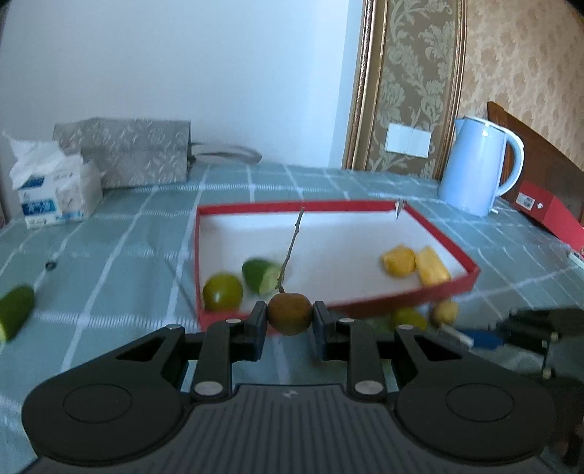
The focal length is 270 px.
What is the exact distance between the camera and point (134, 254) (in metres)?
0.28

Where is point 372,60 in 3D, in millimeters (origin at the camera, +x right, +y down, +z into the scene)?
(229, -505, 609)

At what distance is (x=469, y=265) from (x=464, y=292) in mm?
36

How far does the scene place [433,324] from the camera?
23.8 cm

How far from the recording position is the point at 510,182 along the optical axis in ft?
1.67

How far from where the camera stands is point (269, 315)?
13.9 cm

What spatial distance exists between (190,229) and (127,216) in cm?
11.6

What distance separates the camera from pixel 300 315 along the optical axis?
136 mm

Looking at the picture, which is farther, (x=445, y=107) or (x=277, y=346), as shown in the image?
(x=445, y=107)

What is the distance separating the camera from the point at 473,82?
736 millimetres

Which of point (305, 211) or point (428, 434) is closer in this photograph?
point (428, 434)

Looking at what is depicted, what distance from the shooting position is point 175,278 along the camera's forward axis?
0.852ft

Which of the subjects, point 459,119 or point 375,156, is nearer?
point 459,119

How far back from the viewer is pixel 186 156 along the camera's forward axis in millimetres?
468

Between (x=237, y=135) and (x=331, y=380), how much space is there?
717 mm

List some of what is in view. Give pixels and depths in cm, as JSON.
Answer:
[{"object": "red tray", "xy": [420, 296], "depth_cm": 24.3}, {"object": "small brown fruit", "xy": [290, 314], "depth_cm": 13.6}]

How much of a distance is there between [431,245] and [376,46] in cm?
59.5

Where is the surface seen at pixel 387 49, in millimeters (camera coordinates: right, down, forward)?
(280, -556, 601)
